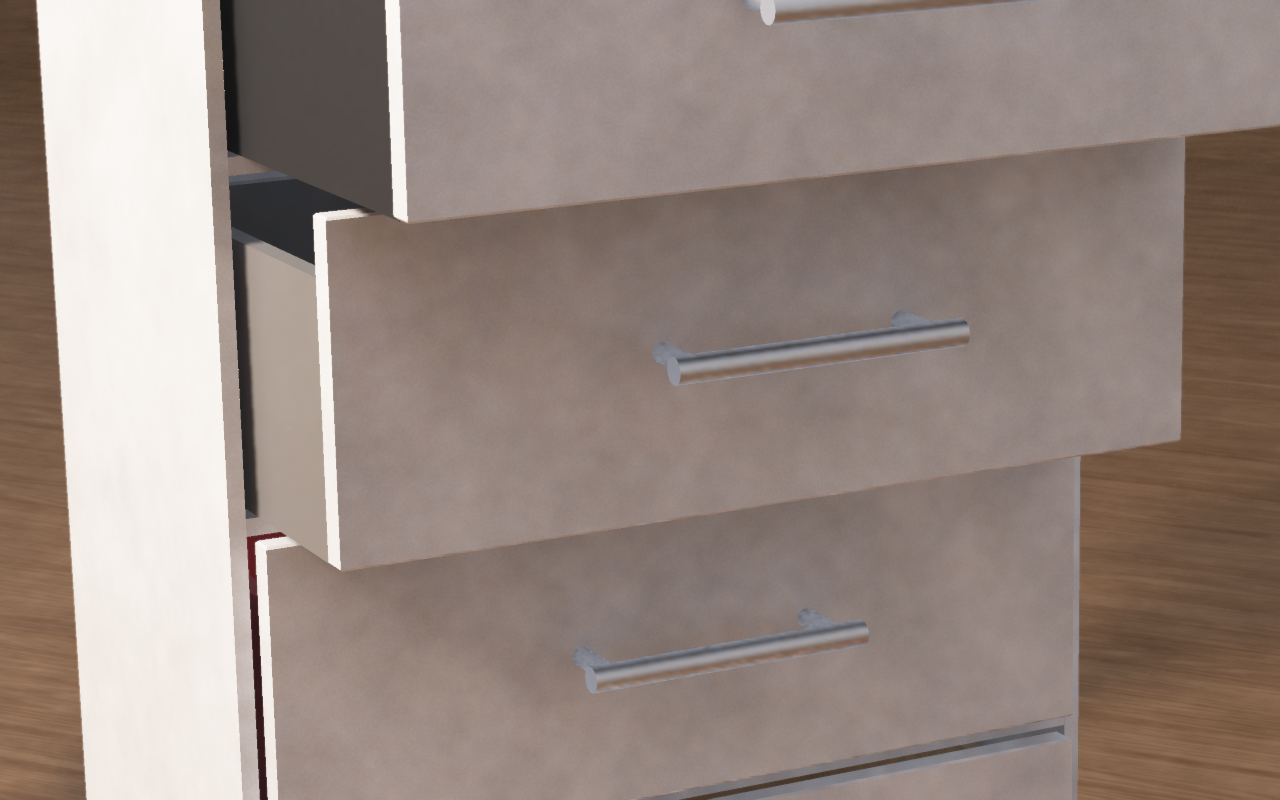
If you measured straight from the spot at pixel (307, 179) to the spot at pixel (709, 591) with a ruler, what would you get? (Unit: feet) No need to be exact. 1
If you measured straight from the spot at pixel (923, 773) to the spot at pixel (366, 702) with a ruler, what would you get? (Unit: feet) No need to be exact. 1
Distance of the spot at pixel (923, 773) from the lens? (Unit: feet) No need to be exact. 5
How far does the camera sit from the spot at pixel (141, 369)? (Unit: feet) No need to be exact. 5
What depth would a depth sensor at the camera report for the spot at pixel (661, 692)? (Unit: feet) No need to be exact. 5
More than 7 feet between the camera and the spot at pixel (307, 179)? Nope
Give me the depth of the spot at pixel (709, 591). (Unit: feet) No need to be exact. 5
